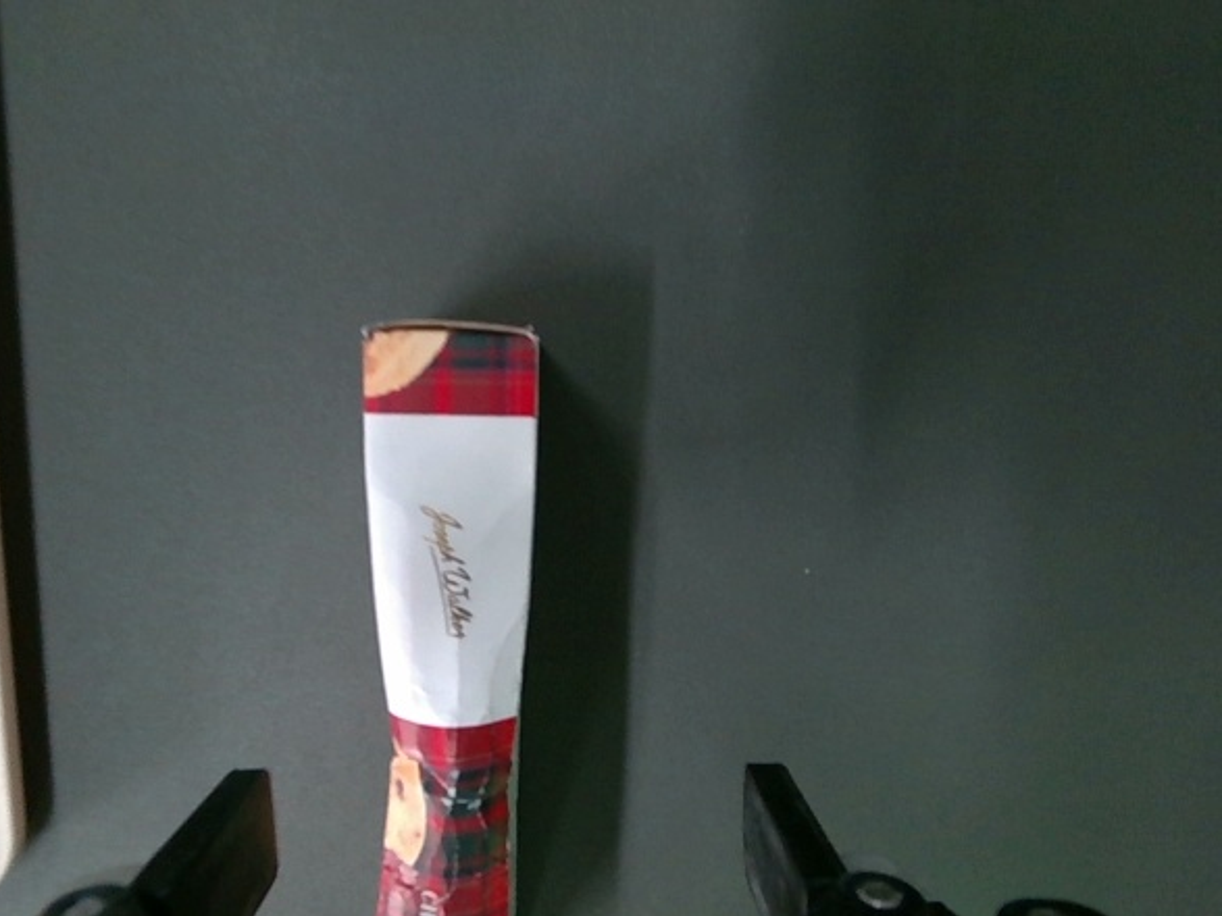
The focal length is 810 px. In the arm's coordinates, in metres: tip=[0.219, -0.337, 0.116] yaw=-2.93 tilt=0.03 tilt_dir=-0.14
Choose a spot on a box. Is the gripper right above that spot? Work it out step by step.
Box: pixel (450, 688)
Where the gripper would land: (514, 707)
Error right in the picture: about -0.015 m
Error up in the picture: about 0.007 m
Picture right, in the arm's axes = (cos(yaw), sin(yaw)) = (cos(-2.93), sin(-2.93)) = (-0.978, -0.210)
Picture up, in the arm's axes = (-sin(yaw), cos(yaw)) = (0.210, -0.978)
Move = error right * picture right + error up * picture up = -0.015 * (-0.978, -0.210) + 0.007 * (0.210, -0.978) = (0.016, -0.004) m
Target = tip + move = (0.219, -0.337) + (0.016, -0.004) = (0.235, -0.341) m
Length of the move = sqrt(0.016^2 + (-0.004)^2) = 0.016 m
Lined up (within 0.02 m)? 0.016 < 0.02, so yes
